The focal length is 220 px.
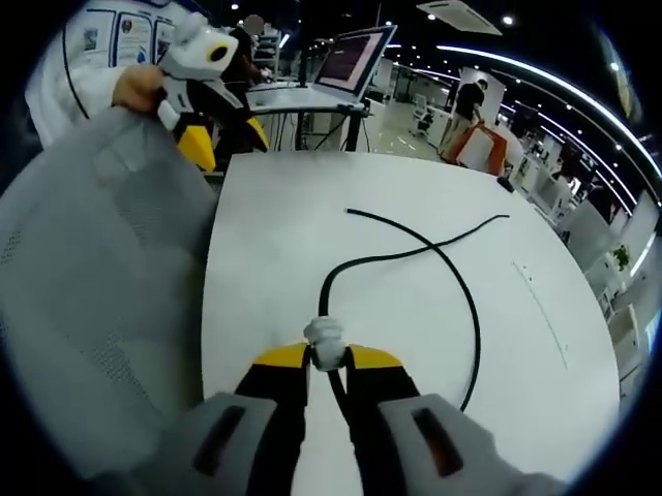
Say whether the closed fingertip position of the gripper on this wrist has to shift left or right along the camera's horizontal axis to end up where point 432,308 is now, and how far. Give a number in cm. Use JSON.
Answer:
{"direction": "right", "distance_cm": 13.1}

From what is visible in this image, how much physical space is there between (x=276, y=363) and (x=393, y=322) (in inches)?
7.24

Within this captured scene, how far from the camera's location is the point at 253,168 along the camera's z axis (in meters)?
0.442

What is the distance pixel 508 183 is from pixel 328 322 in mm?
1024

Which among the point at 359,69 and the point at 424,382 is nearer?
the point at 424,382

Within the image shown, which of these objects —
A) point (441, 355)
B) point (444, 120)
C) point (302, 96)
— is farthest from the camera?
point (444, 120)

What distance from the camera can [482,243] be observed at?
0.376 metres

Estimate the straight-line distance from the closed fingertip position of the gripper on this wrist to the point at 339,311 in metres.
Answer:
0.115

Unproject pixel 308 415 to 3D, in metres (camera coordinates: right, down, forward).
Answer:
(-0.020, 0.154, 0.156)

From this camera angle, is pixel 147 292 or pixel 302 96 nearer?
pixel 147 292

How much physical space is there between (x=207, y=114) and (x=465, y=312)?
430 millimetres

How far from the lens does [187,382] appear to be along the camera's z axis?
160 millimetres

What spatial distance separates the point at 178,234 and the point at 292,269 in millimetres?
169

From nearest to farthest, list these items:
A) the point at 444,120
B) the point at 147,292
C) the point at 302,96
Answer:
the point at 147,292 < the point at 302,96 < the point at 444,120

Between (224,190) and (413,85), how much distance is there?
5.676 m

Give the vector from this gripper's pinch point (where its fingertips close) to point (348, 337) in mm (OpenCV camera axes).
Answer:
(15, 33, 94)

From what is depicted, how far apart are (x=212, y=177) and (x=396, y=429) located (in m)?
1.983

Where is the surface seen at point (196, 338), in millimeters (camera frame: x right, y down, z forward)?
(-163, 109, 211)

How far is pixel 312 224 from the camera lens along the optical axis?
13.26 inches

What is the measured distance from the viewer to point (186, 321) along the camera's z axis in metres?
0.211

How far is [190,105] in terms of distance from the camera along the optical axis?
15.5cm

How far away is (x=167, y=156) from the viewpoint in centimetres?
23.0

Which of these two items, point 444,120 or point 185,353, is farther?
point 444,120

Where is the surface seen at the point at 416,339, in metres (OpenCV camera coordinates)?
(0.100, 0.106, 0.224)

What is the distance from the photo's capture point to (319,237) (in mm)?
319

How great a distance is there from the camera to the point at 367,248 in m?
0.317

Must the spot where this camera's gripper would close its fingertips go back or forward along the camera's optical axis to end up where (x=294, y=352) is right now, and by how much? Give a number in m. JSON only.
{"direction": "back", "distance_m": 0.028}
